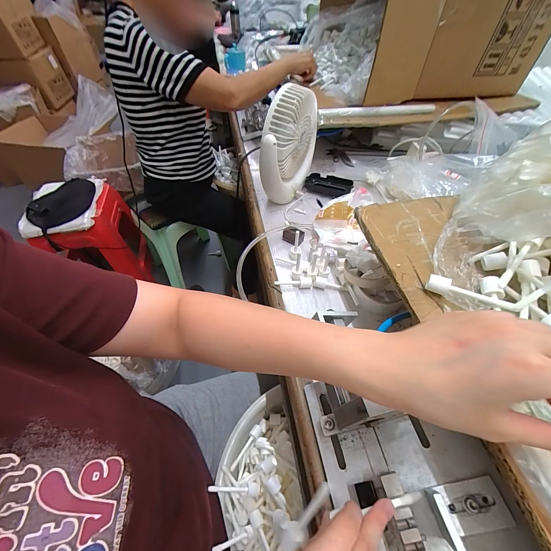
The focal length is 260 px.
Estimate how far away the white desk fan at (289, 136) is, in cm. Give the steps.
Opposite edges: (296, 83), (279, 204)
Actual span ≈ 25.9 cm
Span in the image = √((296 - 279)² + (204 - 83)²) = 122 px
Depth = focal length · actual span / span in the image = 260 · 25.9 / 122 = 55.2 cm
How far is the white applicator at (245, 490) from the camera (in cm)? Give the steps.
Opposite edges: (207, 489), (260, 489)
Actual span ≈ 8.3 cm
Span in the image = 260 - 207 = 53 px
Depth = focal length · actual span / span in the image = 260 · 8.3 / 53 = 40.7 cm
